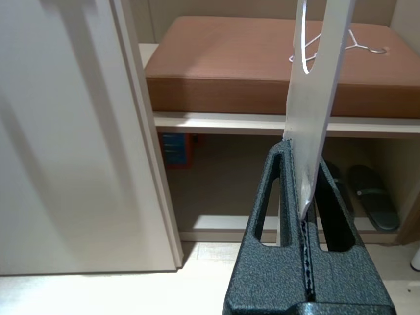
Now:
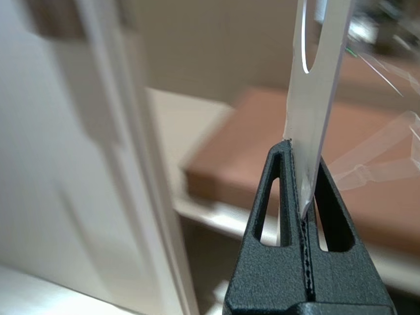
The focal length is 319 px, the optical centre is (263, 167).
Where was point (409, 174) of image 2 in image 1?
[355, 53]
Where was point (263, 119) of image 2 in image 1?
[209, 36]
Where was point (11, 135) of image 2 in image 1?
out of view
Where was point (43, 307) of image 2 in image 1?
out of view
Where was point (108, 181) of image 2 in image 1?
[76, 76]
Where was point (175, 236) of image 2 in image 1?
[156, 143]
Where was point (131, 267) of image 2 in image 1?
[106, 204]
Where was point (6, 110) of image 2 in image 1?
out of view
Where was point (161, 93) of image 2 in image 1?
hidden
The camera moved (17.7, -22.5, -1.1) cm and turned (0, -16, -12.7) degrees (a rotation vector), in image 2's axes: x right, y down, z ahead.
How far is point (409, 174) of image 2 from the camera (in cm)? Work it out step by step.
Same point in image 1: (355, 53)
Lens distortion: small
With the camera's turn undone = (355, 53) rotated by (0, 16, 12.7) degrees = (490, 74)
Disparity in y = 74 - 174 = -100 px
Pixels from centre = 74 - 167 = -93 px
Depth = (focal length * move down - pixels from centre * move ahead) / disparity = (319 * (-22.5) - (-93) * (-1.1)) / (-100) = (-7177.5 - 102.3) / (-100) = -7279.8 / (-100) = 72.8 cm
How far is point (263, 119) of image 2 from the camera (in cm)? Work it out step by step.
Same point in image 1: (209, 36)
Lens distortion: small
With the camera's turn undone = (209, 36) rotated by (0, 16, 12.7) degrees = (328, 37)
Disparity in y = 37 - 119 = -82 px
Pixels from centre = 37 - 167 = -130 px
Depth = (focal length * move down - pixels from centre * move ahead) / disparity = (319 * (-22.5) - (-130) * (-1.1)) / (-82) = (-7177.5 - 143) / (-82) = -7320.5 / (-82) = 89.3 cm
